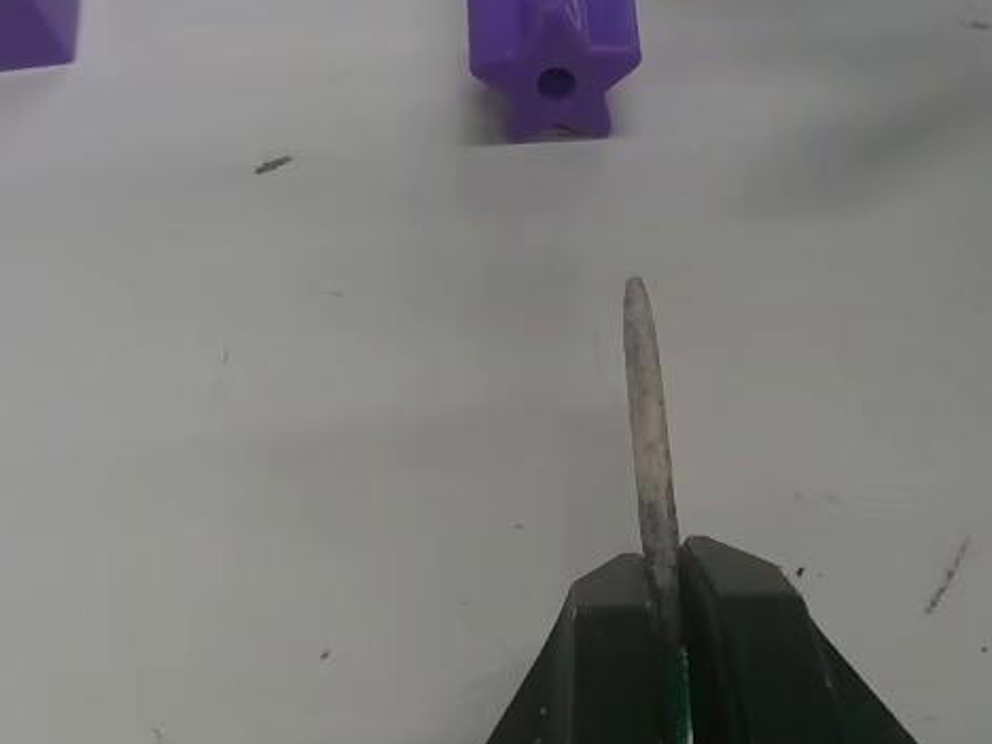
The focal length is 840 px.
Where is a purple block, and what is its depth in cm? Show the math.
Position in the image: (552, 49)
Endpoints: (471, 65), (636, 65)
Apparent size = 636 - 471 = 165 px
Real size ≈ 3.1 cm
Depth = focal length × real size / apparent size = 840 × 3.1 / 165 = 15.8 cm
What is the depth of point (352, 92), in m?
0.18
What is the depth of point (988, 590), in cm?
13.4
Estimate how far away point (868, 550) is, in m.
0.14
